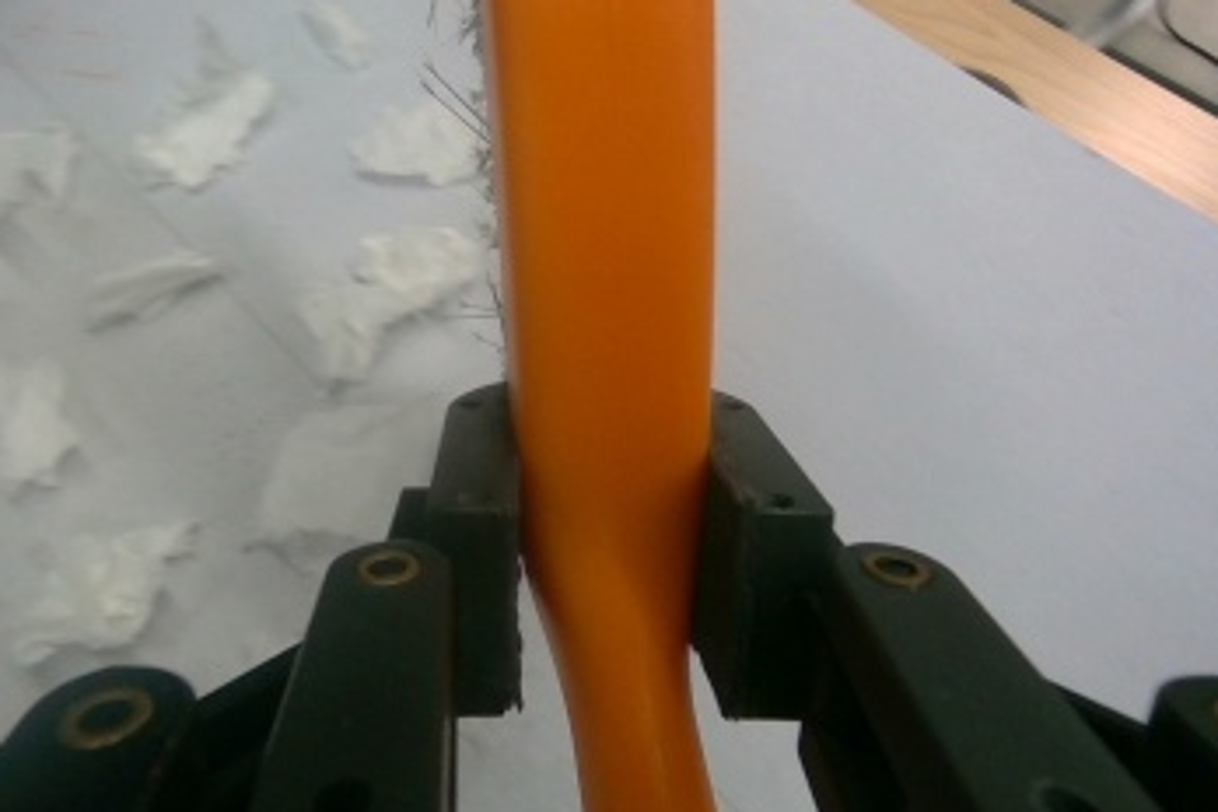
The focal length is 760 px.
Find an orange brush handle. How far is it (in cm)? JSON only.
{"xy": [596, 47], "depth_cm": 7.3}
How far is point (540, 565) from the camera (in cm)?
9.0
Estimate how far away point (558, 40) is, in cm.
7.3
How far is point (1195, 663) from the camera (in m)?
0.217
